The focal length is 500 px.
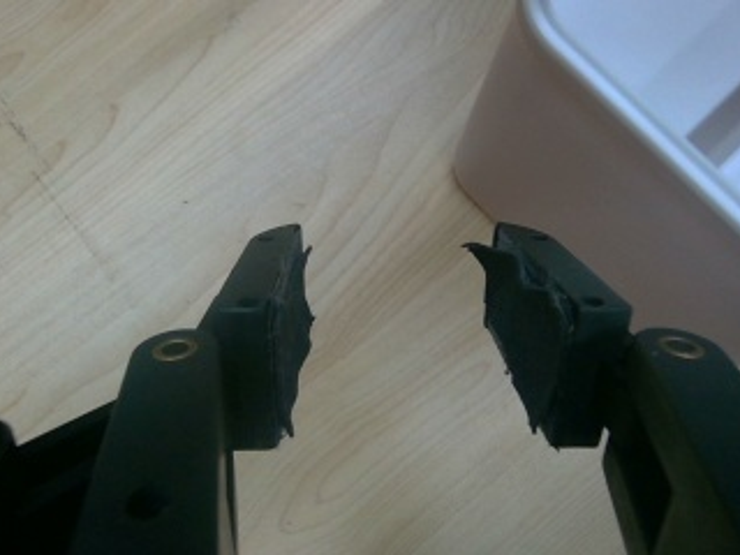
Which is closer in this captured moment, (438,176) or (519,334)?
(519,334)

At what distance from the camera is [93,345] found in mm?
244

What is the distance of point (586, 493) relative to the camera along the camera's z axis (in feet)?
0.788

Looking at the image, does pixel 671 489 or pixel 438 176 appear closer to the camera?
pixel 671 489

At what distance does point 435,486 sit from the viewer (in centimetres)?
23.9

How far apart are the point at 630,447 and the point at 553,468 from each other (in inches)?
7.41

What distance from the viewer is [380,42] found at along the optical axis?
10.84 inches

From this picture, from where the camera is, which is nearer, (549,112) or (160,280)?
(549,112)

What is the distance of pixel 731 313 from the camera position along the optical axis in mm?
157

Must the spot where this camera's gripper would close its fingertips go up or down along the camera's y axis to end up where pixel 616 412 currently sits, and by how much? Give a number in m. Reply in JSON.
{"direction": "down", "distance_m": 0.026}

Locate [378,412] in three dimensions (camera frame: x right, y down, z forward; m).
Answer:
(0.004, 0.066, 0.243)

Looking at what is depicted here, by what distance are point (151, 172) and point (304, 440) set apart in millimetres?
157

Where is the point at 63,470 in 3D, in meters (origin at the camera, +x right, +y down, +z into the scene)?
(-0.041, 0.026, 0.067)

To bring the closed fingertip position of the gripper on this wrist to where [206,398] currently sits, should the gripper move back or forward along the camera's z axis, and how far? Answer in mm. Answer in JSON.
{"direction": "back", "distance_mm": 42}

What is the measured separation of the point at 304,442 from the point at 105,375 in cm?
10.3

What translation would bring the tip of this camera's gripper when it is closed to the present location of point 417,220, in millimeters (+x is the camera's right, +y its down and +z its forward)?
(21, -25, 151)

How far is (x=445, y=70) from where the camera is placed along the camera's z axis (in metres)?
0.273

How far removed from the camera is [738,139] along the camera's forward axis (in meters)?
0.159

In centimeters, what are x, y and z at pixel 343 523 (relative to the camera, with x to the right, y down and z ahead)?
(-1.3, 11.6, 23.6)

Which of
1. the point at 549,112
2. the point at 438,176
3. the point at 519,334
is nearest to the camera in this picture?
the point at 519,334

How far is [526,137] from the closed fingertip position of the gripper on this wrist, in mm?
99

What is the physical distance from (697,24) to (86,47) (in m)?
0.287

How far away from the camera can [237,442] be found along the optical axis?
84mm

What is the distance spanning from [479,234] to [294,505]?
0.161 m

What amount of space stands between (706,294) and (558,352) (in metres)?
0.110

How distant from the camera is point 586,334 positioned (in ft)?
0.258

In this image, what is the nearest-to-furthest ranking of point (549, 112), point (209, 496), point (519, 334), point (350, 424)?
point (209, 496), point (519, 334), point (549, 112), point (350, 424)
